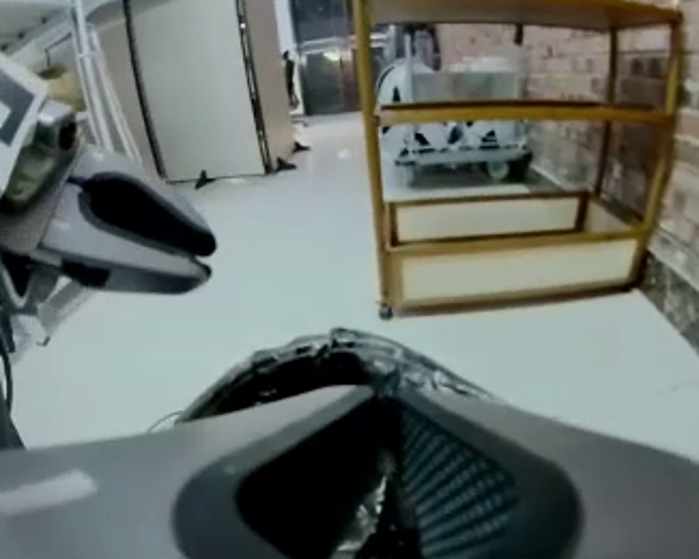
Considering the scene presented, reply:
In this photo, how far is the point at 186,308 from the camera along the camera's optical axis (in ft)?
2.964

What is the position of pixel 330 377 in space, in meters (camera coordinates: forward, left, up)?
(0.303, 0.019, -0.091)

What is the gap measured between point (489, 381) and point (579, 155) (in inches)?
33.58

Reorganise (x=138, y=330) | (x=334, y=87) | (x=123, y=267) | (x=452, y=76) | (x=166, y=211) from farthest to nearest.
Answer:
(x=334, y=87) > (x=452, y=76) > (x=138, y=330) > (x=166, y=211) > (x=123, y=267)

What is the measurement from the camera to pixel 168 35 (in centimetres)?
162.9

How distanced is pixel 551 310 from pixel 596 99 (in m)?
0.675

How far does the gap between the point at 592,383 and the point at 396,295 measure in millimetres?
436

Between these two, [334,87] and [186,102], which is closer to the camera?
[186,102]

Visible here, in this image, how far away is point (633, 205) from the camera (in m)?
0.665

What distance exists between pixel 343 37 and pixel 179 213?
215.49 inches

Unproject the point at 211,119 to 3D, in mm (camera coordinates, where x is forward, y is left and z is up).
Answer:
(1901, 918, 1014)

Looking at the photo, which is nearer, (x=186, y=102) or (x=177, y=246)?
(x=177, y=246)

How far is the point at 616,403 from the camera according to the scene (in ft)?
1.516

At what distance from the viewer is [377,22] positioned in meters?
0.599

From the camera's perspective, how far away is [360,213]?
1322mm

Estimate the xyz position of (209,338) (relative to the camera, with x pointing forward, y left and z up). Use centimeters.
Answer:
(78.7, 34.5, -15.0)

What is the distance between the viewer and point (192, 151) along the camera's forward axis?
2.063m

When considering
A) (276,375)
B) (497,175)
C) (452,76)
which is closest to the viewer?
(276,375)

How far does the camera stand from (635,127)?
59.3 centimetres

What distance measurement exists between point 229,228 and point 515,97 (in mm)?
1381

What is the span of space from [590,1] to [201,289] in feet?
3.910

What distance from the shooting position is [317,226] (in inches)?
50.03

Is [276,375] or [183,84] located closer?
[276,375]
